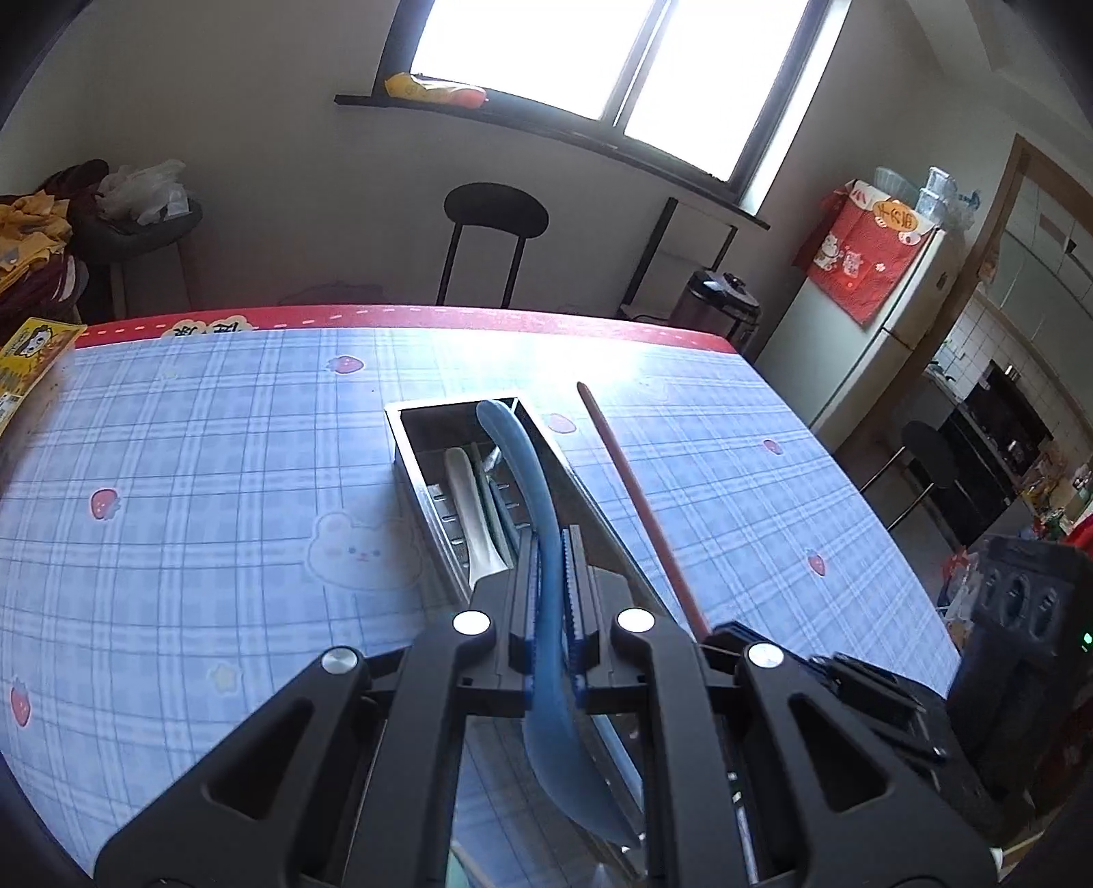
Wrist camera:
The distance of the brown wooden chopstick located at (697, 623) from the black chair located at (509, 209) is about 91.6 centimetres.
